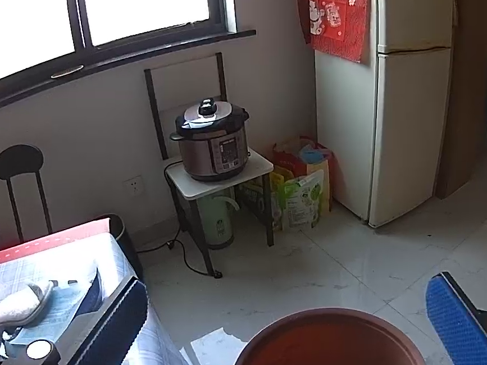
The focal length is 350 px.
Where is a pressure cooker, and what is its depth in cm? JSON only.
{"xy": [209, 135], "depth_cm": 122.2}
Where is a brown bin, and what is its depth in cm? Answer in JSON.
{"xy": [344, 350], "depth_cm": 49.2}
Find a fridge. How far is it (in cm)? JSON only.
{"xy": [381, 106], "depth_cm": 134.3}
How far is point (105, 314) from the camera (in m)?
0.081
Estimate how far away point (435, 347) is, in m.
1.074
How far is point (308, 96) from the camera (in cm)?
186.6
